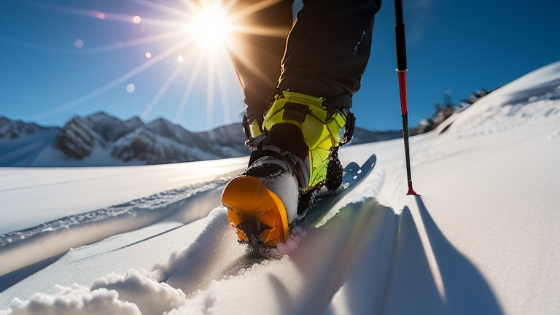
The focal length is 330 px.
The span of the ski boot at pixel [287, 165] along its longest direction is 316mm.
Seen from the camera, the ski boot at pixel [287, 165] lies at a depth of 583mm.
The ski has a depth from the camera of 950mm.
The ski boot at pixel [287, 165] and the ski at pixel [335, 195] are 407mm apart.
